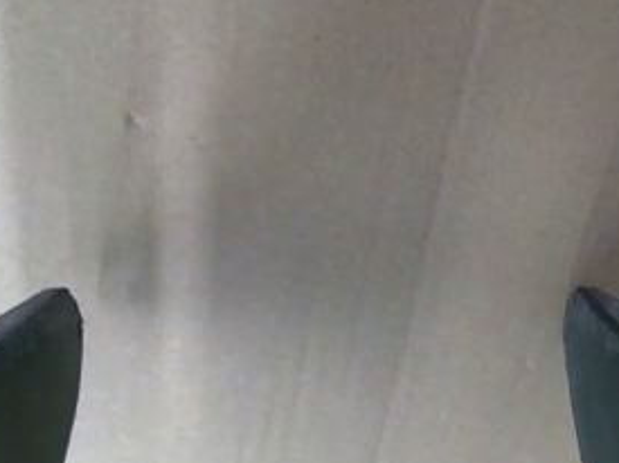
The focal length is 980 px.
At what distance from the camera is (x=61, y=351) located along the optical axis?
0.461ft

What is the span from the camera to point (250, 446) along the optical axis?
213mm

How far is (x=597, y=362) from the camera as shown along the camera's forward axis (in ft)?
0.43

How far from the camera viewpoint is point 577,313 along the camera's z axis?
14.2 centimetres

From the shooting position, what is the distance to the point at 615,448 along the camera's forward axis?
0.403ft

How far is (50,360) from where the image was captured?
134mm
